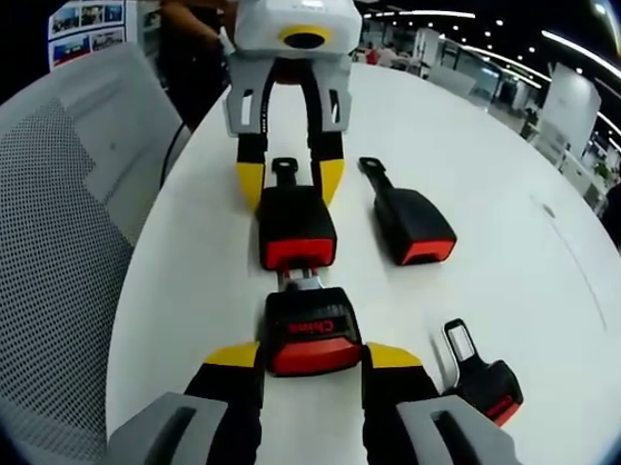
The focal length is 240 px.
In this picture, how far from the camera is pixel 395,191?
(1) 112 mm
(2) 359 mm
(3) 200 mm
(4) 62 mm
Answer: 3
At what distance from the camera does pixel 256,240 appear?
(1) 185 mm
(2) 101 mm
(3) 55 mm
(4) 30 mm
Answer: 1
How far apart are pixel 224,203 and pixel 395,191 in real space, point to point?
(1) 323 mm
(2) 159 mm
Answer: 2
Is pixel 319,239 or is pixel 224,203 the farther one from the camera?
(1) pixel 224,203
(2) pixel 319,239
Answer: 1
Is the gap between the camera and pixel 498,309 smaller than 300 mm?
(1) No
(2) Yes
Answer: 2
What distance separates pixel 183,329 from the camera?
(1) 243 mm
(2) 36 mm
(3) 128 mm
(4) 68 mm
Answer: 3
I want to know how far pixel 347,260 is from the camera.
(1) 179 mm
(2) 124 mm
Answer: 1
